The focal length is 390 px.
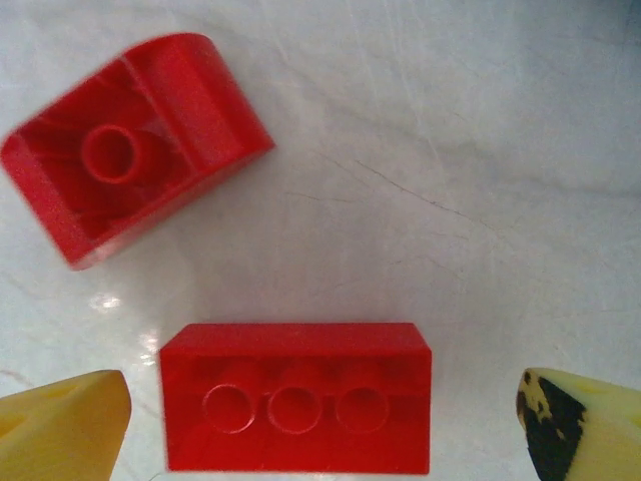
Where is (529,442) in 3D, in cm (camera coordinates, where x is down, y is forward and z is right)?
(4.6, 8.8, 4.8)

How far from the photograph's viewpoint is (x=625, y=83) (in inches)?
4.00

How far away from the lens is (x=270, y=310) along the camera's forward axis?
0.113m

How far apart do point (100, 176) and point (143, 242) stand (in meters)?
0.028

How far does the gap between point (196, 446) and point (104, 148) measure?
75mm

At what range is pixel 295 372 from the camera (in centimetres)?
9.3

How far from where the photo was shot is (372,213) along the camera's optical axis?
10.9cm

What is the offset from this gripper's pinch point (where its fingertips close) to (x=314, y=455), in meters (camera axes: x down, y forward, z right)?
(0.017, 0.002, -0.002)

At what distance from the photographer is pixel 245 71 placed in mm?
106

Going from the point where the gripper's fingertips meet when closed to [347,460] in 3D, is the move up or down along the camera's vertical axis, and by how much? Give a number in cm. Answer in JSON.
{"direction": "down", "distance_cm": 1.8}

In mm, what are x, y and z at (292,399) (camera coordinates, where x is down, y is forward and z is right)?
(37, 92, -5)

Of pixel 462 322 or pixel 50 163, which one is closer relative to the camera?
pixel 50 163

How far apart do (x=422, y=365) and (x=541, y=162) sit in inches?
2.48

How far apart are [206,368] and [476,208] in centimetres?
8.1

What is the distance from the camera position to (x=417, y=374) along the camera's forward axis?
3.64 inches

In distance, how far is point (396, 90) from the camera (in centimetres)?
10.5

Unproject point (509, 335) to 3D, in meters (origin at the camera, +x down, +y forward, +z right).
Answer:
(0.027, 0.111, 0.055)

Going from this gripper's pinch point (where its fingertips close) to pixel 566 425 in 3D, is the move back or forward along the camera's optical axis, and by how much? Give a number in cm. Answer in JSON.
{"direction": "back", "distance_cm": 1.7}

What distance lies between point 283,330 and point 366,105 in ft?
0.212

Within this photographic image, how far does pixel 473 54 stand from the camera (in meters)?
0.103

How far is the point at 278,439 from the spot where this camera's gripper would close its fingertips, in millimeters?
17

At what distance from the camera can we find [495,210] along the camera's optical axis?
107mm

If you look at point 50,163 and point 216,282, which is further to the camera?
point 216,282

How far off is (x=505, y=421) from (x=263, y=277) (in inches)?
3.24
